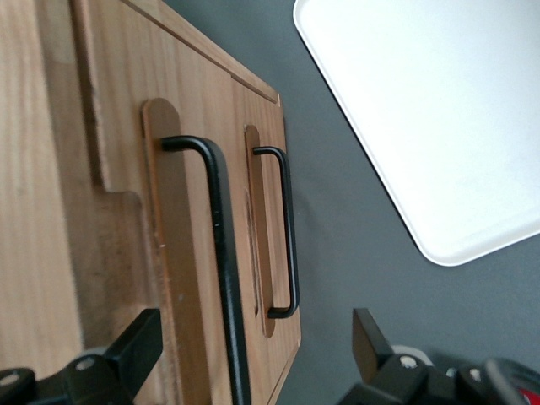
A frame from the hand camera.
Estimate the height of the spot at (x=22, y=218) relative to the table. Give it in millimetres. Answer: Around 340 mm.
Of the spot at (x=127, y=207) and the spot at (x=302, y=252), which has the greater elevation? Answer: The spot at (x=127, y=207).
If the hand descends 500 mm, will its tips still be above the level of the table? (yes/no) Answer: No.
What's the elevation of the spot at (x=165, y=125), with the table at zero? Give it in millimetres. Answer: Around 272 mm.
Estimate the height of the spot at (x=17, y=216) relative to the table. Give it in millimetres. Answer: Around 340 mm.
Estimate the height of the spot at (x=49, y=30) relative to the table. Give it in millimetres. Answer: Around 331 mm.
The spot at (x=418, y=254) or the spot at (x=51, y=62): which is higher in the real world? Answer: The spot at (x=51, y=62).
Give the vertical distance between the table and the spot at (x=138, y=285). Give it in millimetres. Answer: Around 308 mm.
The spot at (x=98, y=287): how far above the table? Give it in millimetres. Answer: Around 329 mm.
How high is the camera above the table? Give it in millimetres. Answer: Around 431 mm.
